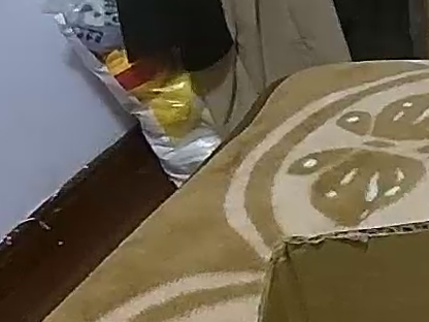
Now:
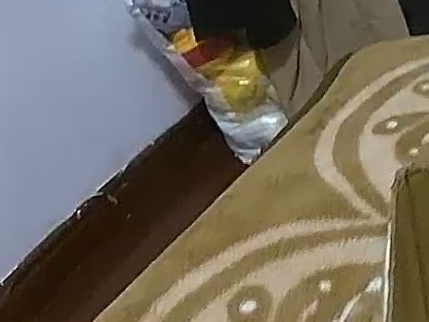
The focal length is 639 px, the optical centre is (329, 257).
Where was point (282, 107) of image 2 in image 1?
[217, 132]
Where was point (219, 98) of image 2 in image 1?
[152, 121]
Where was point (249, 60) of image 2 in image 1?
[183, 82]
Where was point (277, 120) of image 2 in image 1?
[211, 145]
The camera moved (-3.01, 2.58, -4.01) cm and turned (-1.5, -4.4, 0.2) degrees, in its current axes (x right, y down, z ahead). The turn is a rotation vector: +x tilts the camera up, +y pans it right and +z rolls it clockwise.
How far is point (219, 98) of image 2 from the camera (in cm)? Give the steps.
Match in image 1: (152, 121)
Lens distortion: too large to triangulate
Depth by eye ≈ 121.7 cm
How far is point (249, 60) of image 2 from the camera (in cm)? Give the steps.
Match in image 1: (183, 82)
Lens distortion: too large to triangulate
Depth by eye ≈ 115.9 cm
